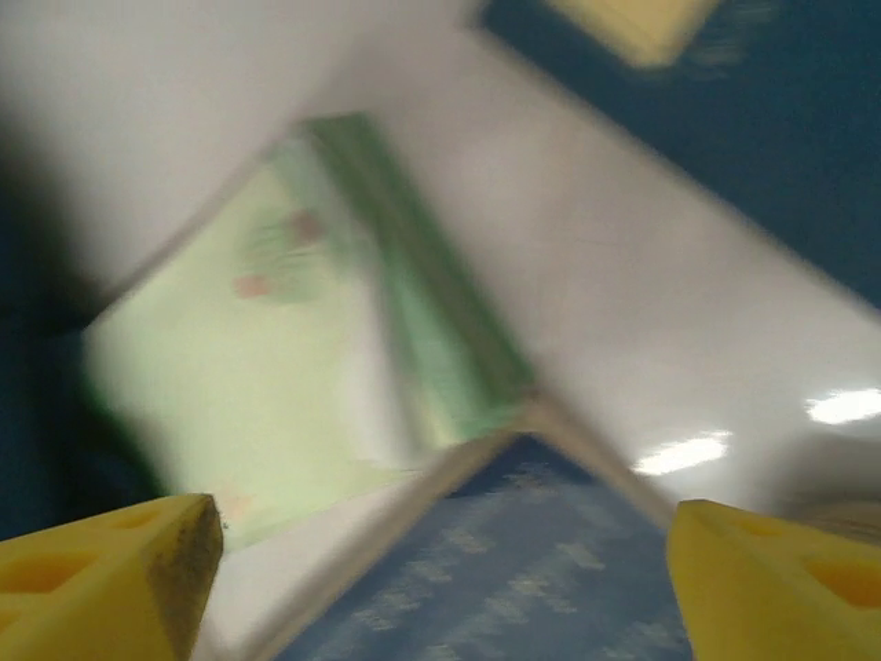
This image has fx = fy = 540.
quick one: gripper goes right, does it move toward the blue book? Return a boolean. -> true
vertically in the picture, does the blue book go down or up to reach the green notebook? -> up
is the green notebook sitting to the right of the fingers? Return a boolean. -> false
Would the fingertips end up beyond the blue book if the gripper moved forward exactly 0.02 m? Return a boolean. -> false
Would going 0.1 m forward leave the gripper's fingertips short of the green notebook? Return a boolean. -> false
